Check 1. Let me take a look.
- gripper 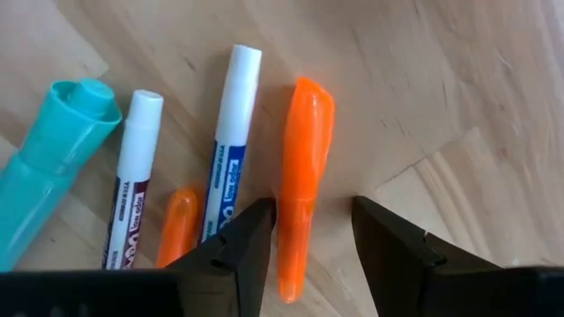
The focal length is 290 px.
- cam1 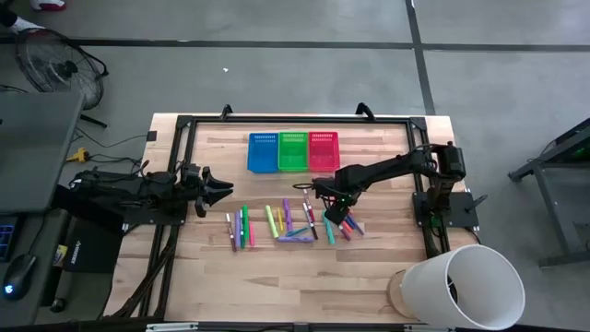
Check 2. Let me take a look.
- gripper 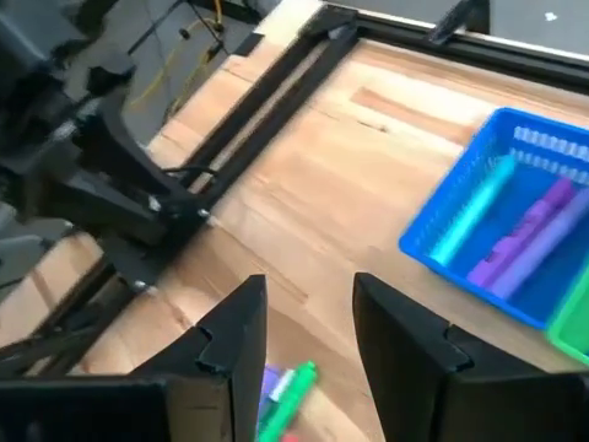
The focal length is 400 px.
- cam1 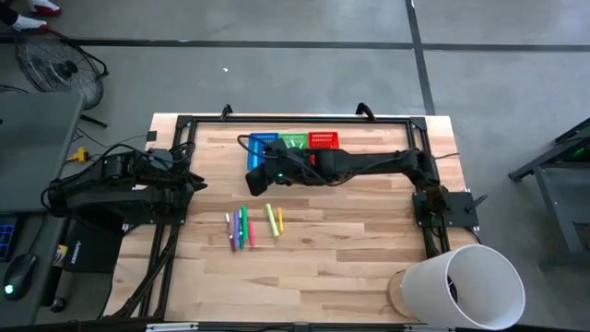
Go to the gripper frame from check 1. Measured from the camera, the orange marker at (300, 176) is 9.1 cm away.
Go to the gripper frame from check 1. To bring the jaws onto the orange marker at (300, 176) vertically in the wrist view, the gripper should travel 1.9 cm up.
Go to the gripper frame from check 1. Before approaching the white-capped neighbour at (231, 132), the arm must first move 2.7 cm to the left and 3.3 cm up.
